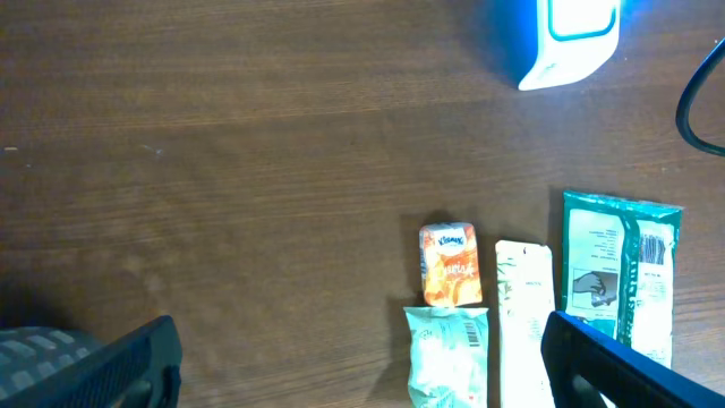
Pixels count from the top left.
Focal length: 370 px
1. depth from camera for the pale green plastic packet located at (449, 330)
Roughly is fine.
About 344mm
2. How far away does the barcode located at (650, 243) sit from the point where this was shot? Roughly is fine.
About 393mm
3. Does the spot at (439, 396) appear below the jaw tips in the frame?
Yes
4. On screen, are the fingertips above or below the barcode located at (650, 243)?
Below
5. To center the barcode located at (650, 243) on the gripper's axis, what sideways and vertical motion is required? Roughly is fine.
310mm right, then 138mm down
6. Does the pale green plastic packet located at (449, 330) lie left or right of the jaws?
Right
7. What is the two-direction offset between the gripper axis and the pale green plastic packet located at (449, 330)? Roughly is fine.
80mm right, then 185mm down
